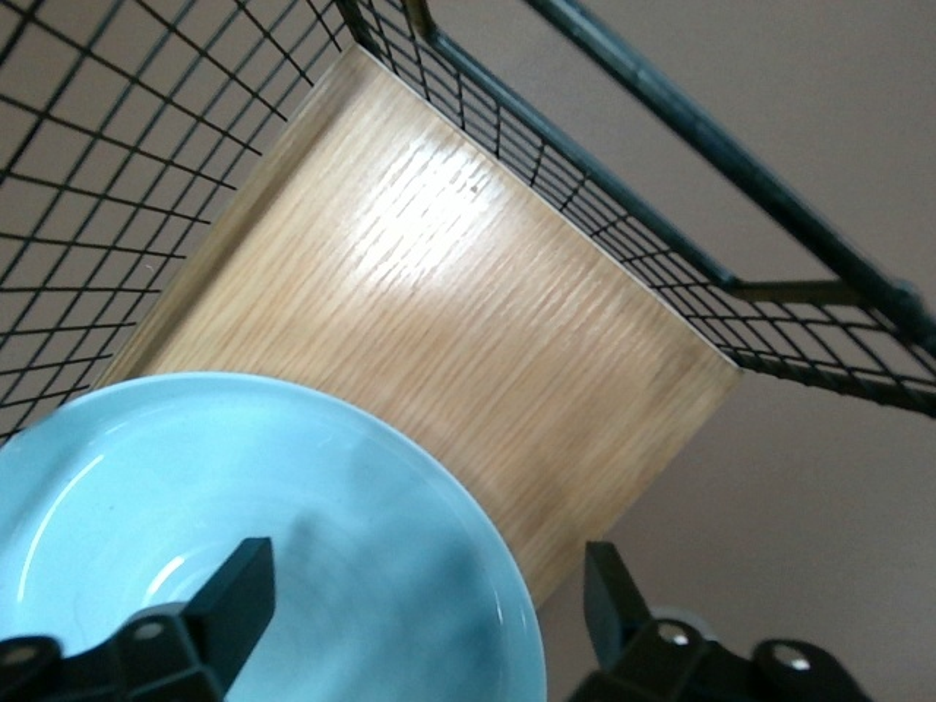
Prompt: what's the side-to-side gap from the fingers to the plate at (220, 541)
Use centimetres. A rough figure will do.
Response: left: 6

